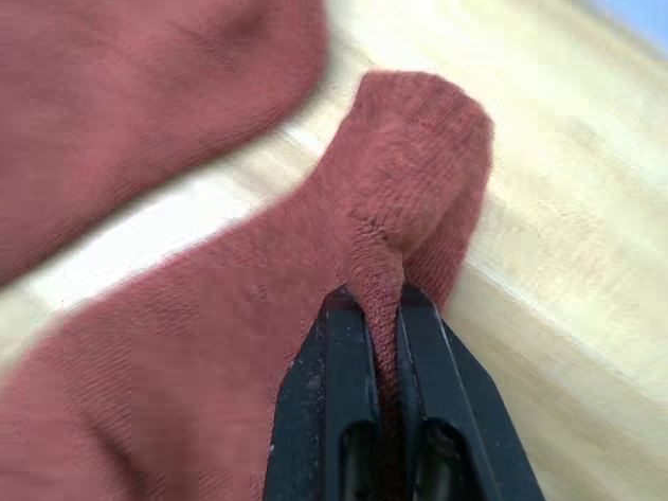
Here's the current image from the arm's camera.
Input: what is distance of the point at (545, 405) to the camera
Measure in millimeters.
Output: 117 millimeters from the camera.
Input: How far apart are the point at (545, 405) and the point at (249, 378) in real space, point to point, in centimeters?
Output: Approximately 8.4 centimeters.
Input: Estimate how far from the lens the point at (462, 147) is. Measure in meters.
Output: Maybe 0.088 meters.
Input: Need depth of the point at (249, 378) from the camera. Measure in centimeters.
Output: That's 10.3 centimeters.
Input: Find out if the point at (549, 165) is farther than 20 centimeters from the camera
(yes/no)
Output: no
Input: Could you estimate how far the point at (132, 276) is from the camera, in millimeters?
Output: It's roughly 119 millimeters from the lens.
